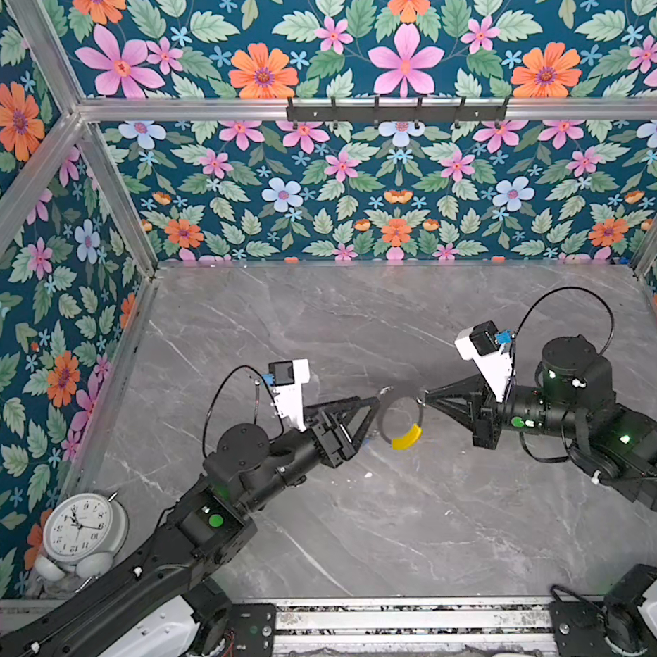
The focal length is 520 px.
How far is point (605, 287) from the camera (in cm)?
119.2
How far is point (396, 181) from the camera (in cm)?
109.8
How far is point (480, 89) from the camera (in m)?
0.94
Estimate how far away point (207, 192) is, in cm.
111.3
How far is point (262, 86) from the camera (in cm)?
92.9
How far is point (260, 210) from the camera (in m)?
1.15
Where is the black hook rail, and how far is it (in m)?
(334, 112), 0.940 m
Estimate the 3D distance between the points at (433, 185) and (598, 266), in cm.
46.9
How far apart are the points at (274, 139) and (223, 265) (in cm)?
37.5
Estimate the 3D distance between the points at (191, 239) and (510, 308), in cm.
75.4
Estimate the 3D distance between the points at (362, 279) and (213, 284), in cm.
34.8
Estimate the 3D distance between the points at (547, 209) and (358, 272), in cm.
45.4
